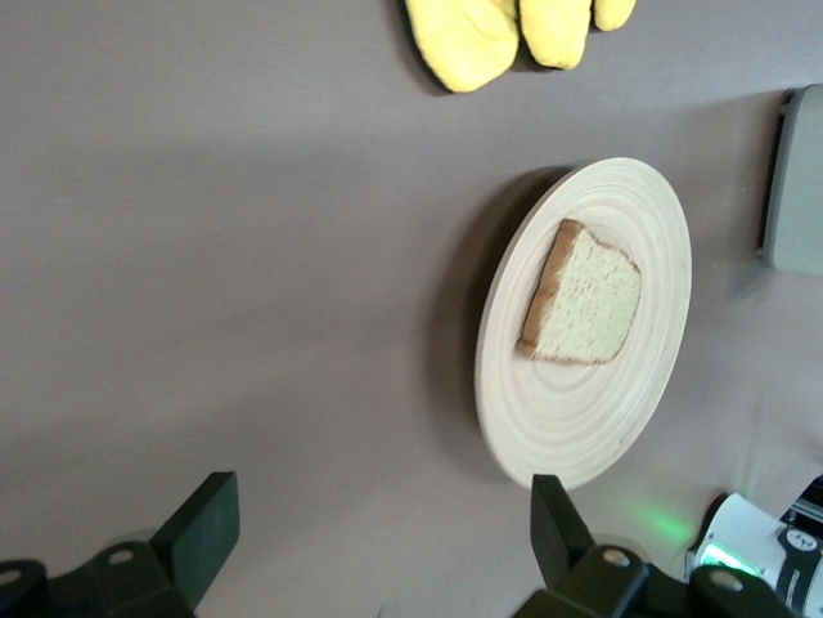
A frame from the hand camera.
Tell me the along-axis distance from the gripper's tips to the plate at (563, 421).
approximately 306 millimetres
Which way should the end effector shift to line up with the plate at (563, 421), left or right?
right
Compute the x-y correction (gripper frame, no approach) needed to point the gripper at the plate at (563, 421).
151 millimetres to the right, 67 millimetres down
